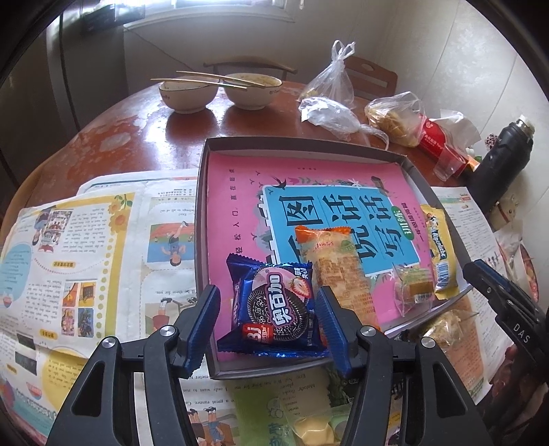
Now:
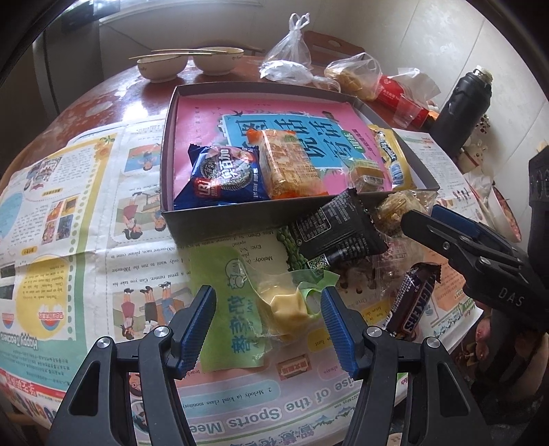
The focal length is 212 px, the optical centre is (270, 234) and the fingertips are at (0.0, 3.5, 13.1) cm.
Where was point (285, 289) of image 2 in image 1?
[319, 419]
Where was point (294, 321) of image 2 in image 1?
out of view
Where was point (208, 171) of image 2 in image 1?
[257, 311]
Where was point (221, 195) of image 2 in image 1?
[273, 343]
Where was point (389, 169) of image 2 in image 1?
[437, 267]
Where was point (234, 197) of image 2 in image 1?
[286, 345]
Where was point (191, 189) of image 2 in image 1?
[238, 334]
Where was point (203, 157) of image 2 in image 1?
[249, 288]
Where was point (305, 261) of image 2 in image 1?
[346, 397]
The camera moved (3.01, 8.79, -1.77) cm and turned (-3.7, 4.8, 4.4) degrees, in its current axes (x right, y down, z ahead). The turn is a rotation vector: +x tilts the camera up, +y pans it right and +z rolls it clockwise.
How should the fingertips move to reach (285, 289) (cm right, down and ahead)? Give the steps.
Match in image 1: (319, 419)
Lens distortion: too large to triangulate
Depth by eye ≈ 13.2 cm
Right of the camera = (x − centre x) × depth ÷ focal length = (285 − 270) × 13.2 ÷ 212 = 0.9 cm
Down from the camera = (y − centre y) × depth ÷ focal length = (289 − 234) × 13.2 ÷ 212 = 3.4 cm
Offset = (right, down, depth) − fingertips = (0.9, 3.4, 13.2) − (0.0, 3.5, 13.1) = (0.9, -0.1, 0.1) cm
Between the fingers? yes
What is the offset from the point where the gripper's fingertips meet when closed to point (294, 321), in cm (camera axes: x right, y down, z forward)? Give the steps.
Match in image 1: out of view, so can't triangulate
Depth by eye ≈ 11.7 cm
Right of the camera ≈ 1.4 cm
Down from the camera ≈ 5.1 cm
Offset = (right, down, depth) − fingertips = (1.4, 5.1, 11.7) − (0.0, 3.5, 13.1) = (1.4, 1.6, -1.4) cm
Between the fingers? maybe
